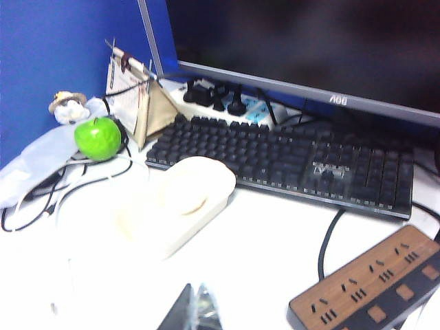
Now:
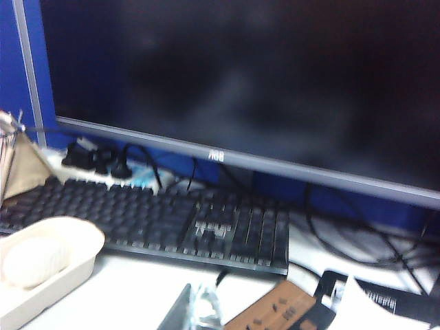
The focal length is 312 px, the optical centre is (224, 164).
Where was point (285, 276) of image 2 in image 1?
[407, 219]
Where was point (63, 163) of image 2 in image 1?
[185, 99]
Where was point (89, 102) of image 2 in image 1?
[207, 45]
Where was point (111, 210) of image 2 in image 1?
[234, 148]
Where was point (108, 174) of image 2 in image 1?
[225, 109]
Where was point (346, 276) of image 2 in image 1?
out of view
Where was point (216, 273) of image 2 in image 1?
[336, 210]
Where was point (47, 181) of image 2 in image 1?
[176, 118]
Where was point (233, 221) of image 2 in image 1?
[352, 162]
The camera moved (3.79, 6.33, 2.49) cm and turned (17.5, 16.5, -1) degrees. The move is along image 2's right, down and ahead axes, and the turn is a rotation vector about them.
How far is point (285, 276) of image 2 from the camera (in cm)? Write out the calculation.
Match in image 1: (407, 219)
Lens distortion: small
Without the rotation = (407, 219) rotated by (-17.5, -16.5, 1) degrees = (311, 316)
Shift in y = 316 - 276 = 40 px
Pixels from centre = 316 - 164 = 152 px
Depth = (focal length * move down - pixels from centre * move ahead) / shift = (312 * 6.33 - 152 * 2.49) / 40 = (1974.96 - 378.48) / 40 = 1596.48 / 40 = 39.9 cm
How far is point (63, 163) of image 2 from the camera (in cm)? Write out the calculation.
Match in image 1: (185, 99)
Lens distortion: small
Without the rotation = (185, 99) rotated by (-17.5, -16.5, 1) degrees = (89, 193)
Shift in y = 193 - 163 = 30 px
Pixels from centre = 193 - 164 = 29 px
Depth = (focal length * move down - pixels from centre * move ahead) / shift = (312 * 6.33 - 29 * 2.49) / 30 = (1974.96 - 72.21) / 30 = 1902.75 / 30 = 63.4 cm
